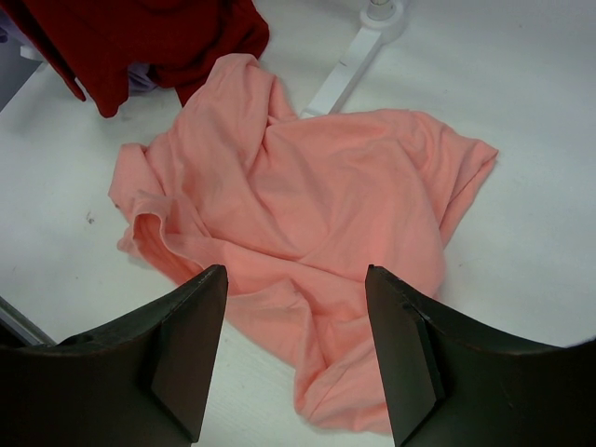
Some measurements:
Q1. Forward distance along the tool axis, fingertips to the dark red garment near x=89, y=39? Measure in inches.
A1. Approx. 13.4 in.

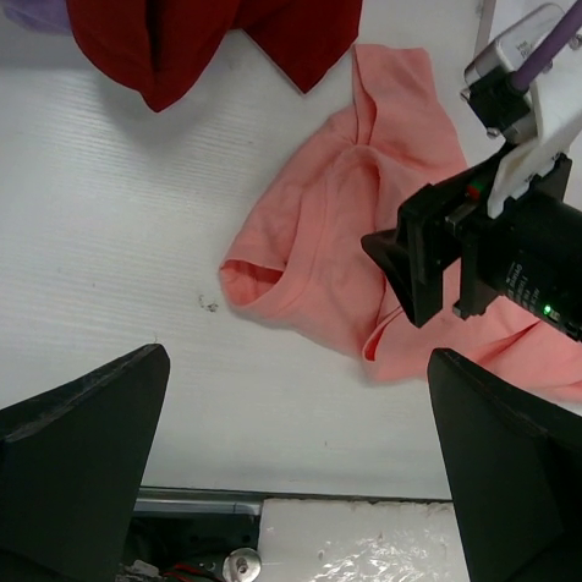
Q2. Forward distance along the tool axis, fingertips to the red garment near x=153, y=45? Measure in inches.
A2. Approx. 7.4 in.

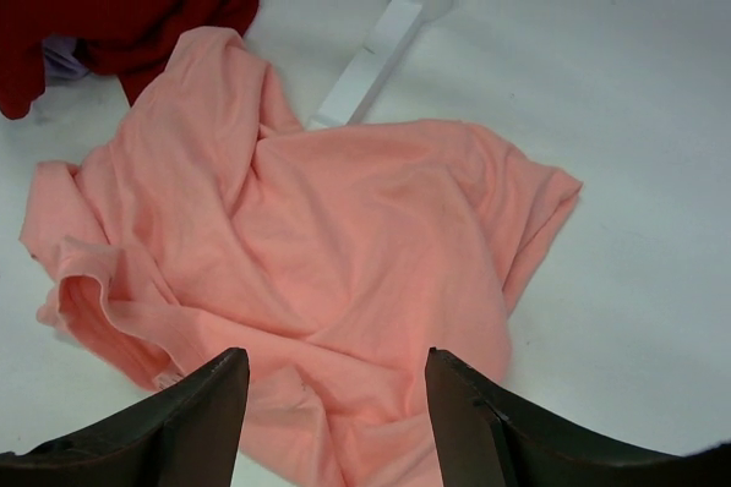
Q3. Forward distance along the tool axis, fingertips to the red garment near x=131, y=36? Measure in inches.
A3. Approx. 14.6 in.

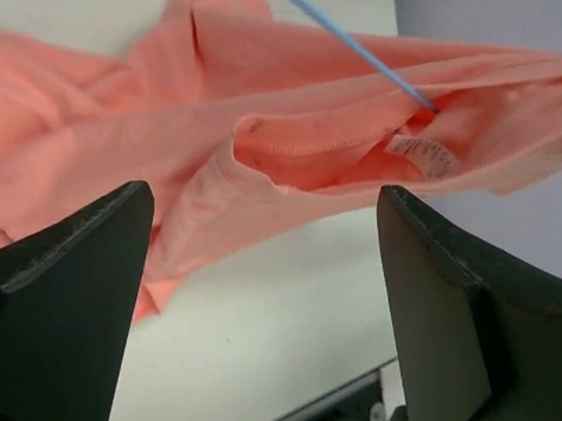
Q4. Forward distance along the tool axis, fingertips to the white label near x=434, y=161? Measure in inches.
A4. Approx. 3.6 in.

